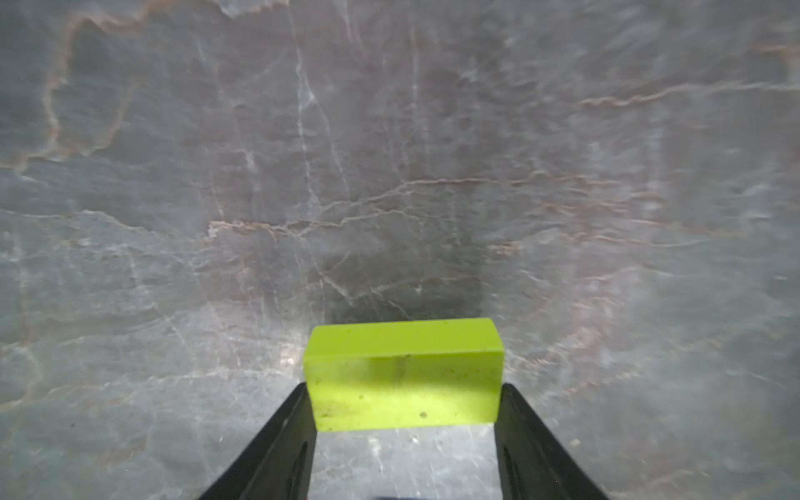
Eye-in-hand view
gripper-frame vertical shift to the small yellow block	up by 1.4cm
the small yellow block horizontal offset from tool tip	right by 0.1cm
